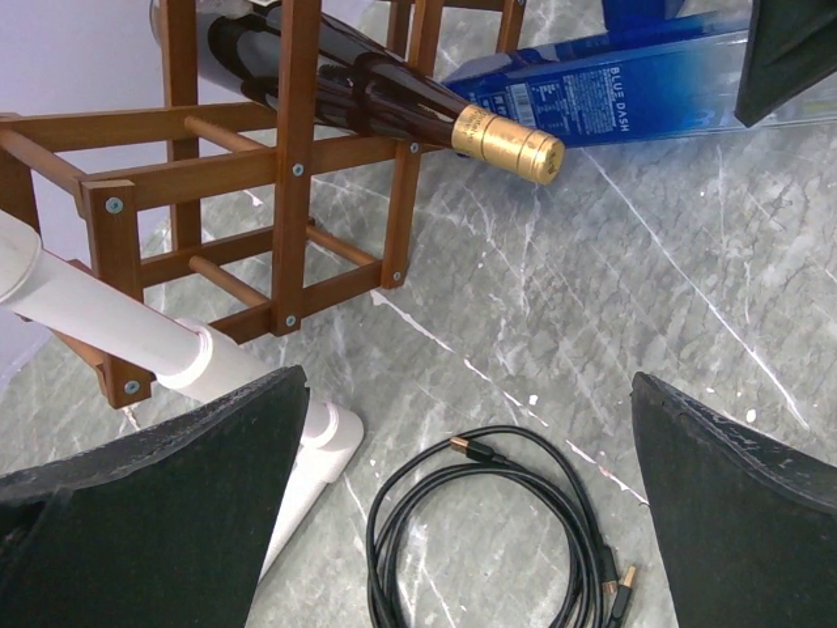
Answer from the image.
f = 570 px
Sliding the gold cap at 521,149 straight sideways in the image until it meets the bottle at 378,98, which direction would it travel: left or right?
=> Left.
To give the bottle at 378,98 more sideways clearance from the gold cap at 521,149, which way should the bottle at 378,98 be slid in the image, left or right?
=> Left.
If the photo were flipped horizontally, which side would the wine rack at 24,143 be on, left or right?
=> Right.
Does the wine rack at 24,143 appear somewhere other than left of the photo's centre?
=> No.
